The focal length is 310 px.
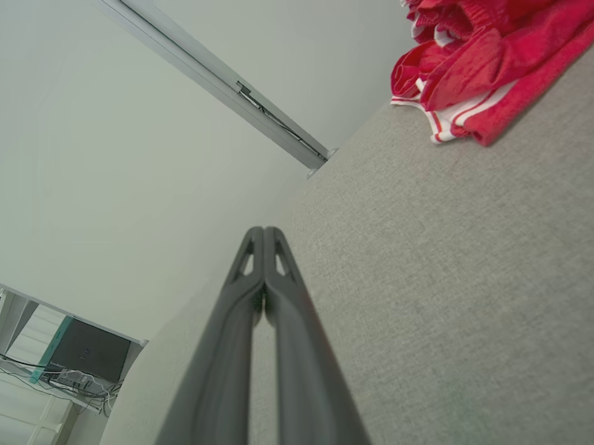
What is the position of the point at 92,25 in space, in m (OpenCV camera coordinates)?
(-0.388, -0.376, 0.529)

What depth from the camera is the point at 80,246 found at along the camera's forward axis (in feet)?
2.799

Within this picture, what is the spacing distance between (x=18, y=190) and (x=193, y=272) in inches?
20.57

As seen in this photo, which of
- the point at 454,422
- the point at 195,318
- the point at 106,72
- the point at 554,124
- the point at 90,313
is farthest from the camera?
the point at 90,313

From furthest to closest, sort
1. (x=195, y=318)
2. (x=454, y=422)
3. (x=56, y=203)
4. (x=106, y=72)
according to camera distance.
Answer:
(x=56, y=203) > (x=106, y=72) > (x=195, y=318) > (x=454, y=422)

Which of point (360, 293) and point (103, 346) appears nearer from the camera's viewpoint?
point (360, 293)

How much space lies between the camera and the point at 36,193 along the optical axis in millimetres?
735

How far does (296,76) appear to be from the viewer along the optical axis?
0.616 m

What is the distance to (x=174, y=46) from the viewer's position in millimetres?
567

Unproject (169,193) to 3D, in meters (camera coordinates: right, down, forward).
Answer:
(-0.331, -0.078, 0.760)

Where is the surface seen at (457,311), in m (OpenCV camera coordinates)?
(0.089, 0.049, 0.178)

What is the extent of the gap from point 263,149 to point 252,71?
0.558 ft

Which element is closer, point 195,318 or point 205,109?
point 195,318

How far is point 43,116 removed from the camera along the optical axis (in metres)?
0.619

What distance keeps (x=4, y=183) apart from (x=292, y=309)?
100.8 centimetres

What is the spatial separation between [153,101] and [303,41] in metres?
0.332

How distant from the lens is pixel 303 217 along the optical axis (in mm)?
378

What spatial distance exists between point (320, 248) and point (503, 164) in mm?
162

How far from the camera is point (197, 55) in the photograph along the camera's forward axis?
57.7 centimetres

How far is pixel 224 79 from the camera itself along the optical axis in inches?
24.03

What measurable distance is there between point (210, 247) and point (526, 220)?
0.804 metres

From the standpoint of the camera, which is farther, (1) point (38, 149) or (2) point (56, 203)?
(2) point (56, 203)

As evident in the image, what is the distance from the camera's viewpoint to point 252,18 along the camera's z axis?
0.548 meters
